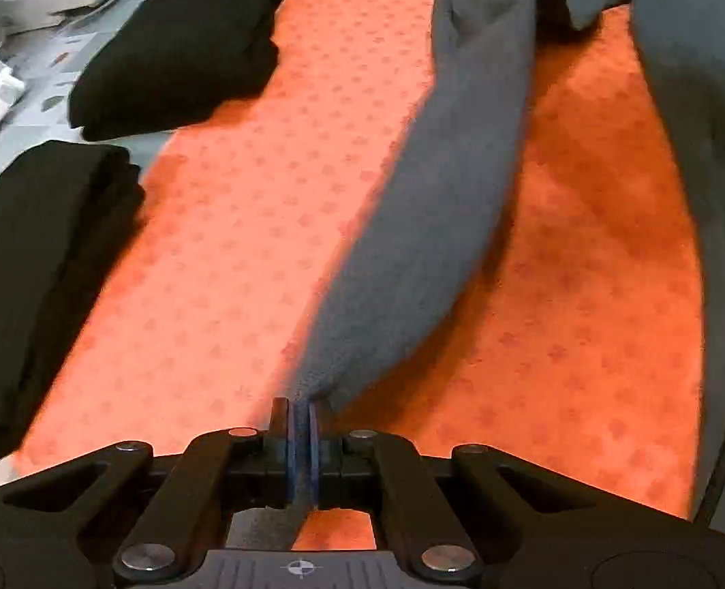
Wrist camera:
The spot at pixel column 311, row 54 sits 44 centimeters from the camera.
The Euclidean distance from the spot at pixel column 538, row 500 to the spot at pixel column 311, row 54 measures 45 centimeters.
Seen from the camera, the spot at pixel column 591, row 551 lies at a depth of 6 centimeters.
